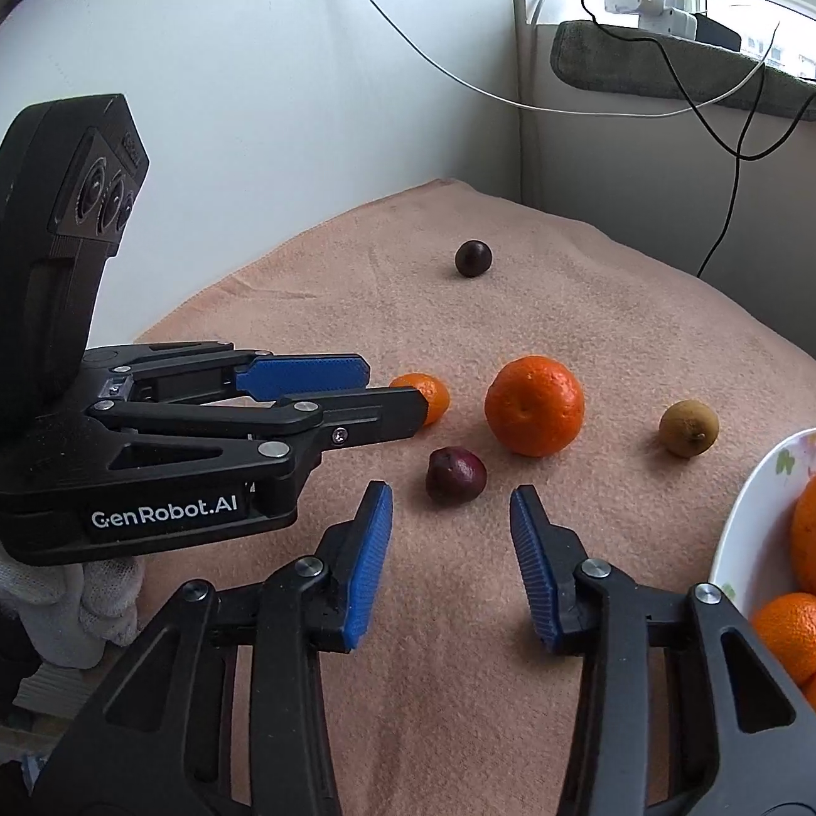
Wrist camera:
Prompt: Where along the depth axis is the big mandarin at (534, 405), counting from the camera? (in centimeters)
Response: 14.3cm

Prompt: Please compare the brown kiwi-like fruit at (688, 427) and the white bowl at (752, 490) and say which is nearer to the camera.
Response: the white bowl

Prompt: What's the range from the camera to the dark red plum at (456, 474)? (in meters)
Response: 0.144m

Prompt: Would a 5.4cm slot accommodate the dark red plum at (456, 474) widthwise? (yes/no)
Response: yes

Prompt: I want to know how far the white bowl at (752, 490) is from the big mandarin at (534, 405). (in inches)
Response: 3.7in

